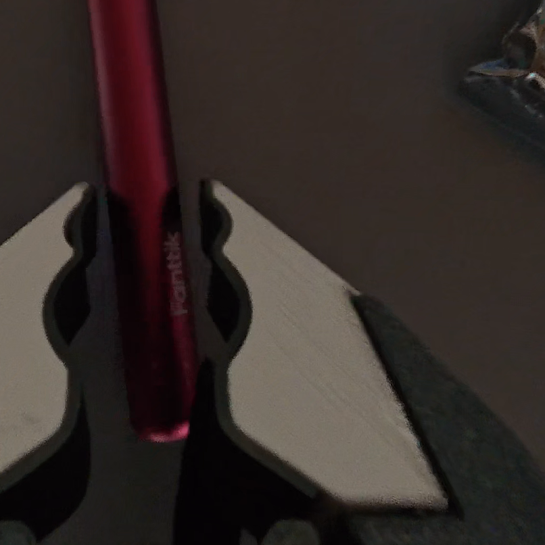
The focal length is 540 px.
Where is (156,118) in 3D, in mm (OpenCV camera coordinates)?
(-33, -42, 141)

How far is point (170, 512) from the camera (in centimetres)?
15.3

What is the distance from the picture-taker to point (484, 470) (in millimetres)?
75

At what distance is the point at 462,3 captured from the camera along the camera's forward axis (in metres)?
0.165

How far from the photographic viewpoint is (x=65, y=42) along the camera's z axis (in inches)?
6.13

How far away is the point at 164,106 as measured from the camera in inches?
5.65

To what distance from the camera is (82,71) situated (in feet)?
0.512

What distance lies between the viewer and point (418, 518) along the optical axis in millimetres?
68

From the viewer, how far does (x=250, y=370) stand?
0.267ft

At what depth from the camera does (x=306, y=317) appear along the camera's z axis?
9.3 centimetres
